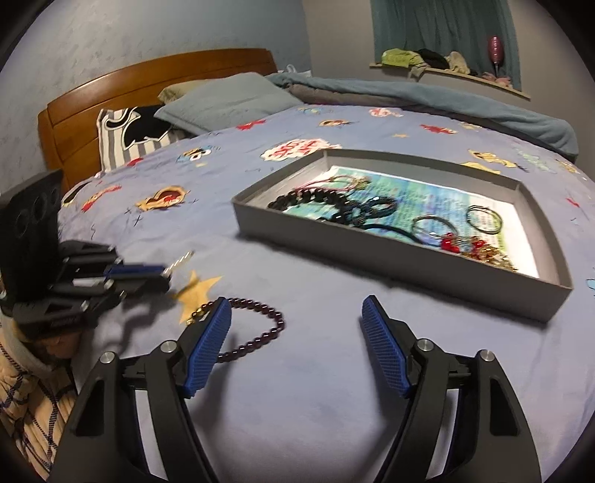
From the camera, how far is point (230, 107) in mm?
821

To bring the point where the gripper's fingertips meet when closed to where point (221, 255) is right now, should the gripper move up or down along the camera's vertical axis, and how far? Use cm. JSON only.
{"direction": "up", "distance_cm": 2.6}

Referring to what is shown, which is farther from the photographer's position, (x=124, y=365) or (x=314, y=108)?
(x=314, y=108)

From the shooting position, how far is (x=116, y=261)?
15.1 centimetres

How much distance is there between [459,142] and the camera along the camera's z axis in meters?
0.430

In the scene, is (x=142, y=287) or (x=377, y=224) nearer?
(x=142, y=287)

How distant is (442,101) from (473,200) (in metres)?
0.944

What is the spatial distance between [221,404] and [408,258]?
0.139 metres

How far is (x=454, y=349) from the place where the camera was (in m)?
0.094

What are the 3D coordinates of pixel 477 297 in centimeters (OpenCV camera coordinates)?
(11.6, 3.4, 10.8)

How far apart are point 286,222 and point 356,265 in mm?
60

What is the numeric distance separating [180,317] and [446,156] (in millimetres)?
479

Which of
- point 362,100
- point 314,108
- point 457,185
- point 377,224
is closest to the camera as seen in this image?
point 377,224

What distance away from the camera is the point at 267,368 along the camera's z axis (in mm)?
113

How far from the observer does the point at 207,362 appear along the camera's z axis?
80 mm

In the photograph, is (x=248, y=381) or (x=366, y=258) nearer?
(x=248, y=381)

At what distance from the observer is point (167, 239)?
234 mm

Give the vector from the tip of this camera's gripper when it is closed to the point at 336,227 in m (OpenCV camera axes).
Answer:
(0.026, -0.047, 0.017)

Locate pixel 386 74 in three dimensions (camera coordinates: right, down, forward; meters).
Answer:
(0.875, -1.621, 1.615)

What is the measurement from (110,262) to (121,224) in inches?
7.01

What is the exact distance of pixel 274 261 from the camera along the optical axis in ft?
0.590

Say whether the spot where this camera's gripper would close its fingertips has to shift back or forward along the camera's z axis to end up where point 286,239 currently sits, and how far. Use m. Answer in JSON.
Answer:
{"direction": "forward", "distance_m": 0.057}

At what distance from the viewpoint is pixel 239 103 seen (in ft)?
2.839

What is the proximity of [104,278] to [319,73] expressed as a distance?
2.641 metres

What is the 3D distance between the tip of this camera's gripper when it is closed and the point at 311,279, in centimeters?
3.3

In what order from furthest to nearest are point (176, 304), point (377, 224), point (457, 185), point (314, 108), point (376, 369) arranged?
point (314, 108)
point (457, 185)
point (377, 224)
point (176, 304)
point (376, 369)

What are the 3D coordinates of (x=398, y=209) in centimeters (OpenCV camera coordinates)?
(10.7, -3.6, 21.7)
